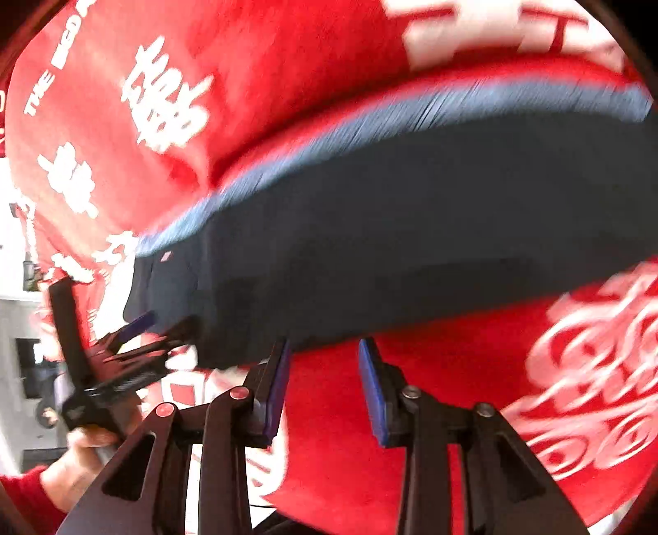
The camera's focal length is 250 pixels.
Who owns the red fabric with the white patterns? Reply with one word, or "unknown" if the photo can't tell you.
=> Unknown
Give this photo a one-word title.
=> Laundry
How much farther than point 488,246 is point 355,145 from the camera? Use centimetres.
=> 6.0
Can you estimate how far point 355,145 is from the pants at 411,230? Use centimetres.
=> 9.0
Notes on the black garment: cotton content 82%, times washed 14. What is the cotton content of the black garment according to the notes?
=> The notes give its cotton content as 82%.
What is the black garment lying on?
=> Red fabric with white designs
